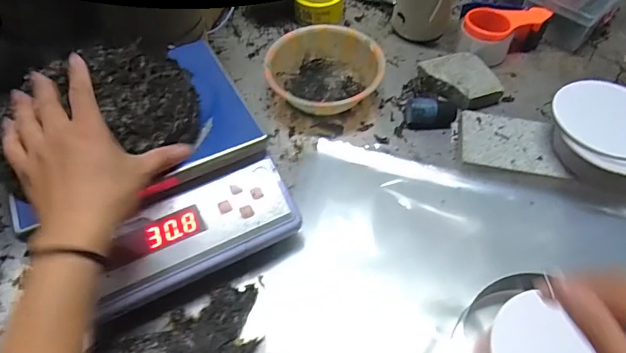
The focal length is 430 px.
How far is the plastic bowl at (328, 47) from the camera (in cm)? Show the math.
Edge pixels: (263, 69), (385, 69)
Real size: about 19.5 cm
Size in the image = 385 - 263 = 122 px
Distance = focal length * real size / size in the image = 430 * 19.5 / 122 = 68.7 cm
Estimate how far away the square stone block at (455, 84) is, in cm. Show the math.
Edge pixels: (419, 61), (498, 102)
Real size: about 14.4 cm
Size in the image = sqrt((498 - 419)^2 + (102 - 61)^2) = 89 px
Distance = focal length * real size / size in the image = 430 * 14.4 / 89 = 69.6 cm
